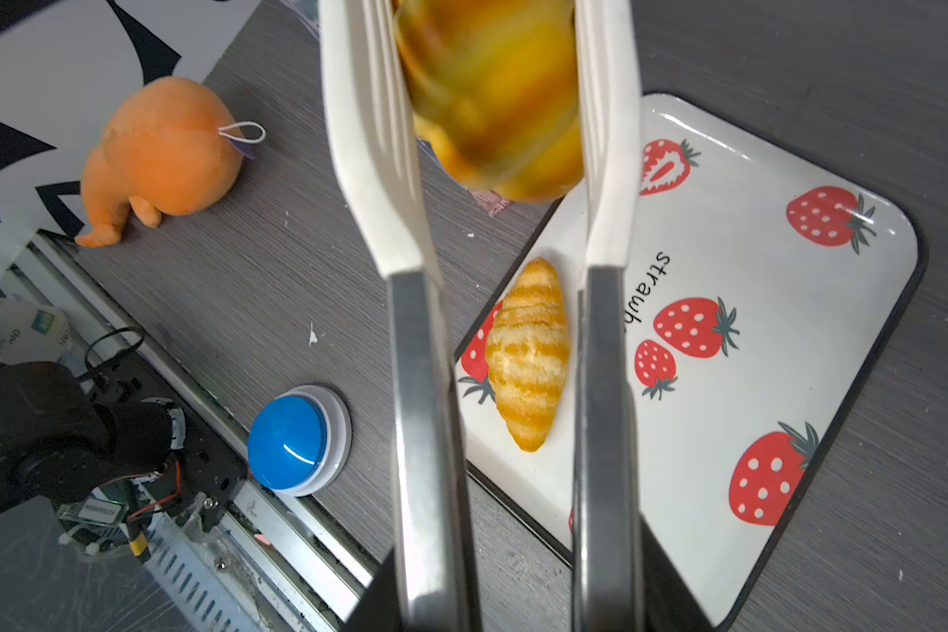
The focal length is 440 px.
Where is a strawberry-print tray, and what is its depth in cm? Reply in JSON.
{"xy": [773, 269], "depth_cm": 35.2}
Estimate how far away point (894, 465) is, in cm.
30.9
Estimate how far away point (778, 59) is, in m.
0.40
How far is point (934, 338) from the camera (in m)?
0.32
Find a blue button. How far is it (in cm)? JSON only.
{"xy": [289, 428], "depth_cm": 36.9}
